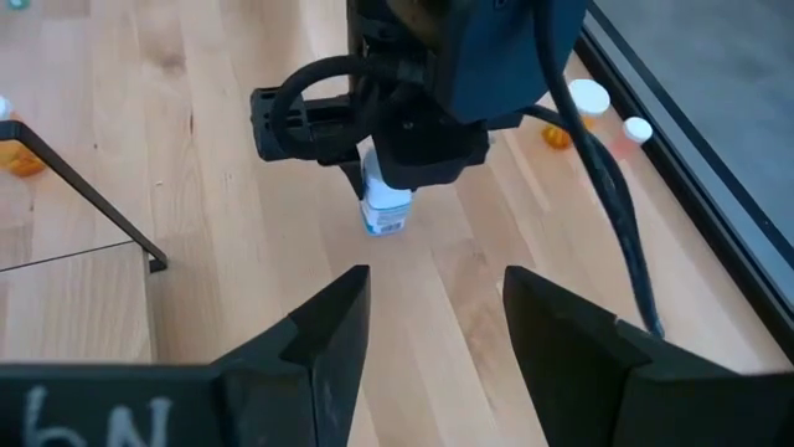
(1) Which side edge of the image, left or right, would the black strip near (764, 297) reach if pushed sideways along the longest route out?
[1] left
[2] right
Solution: 1
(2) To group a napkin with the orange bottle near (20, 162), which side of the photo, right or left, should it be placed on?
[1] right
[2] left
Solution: 2
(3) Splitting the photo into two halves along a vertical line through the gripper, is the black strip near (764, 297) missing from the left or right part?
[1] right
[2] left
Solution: 2
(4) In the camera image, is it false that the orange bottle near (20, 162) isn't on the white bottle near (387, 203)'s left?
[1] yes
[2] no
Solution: 1
